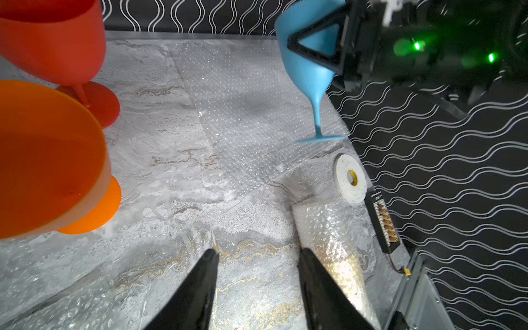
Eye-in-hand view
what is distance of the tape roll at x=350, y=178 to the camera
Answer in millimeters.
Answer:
Somewhere near 503 mm.
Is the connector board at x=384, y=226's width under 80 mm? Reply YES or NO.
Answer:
YES
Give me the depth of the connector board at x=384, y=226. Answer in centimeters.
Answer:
49.4 cm, roughly.
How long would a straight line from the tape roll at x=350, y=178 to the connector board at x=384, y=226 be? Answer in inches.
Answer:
Close to 5.8 in.
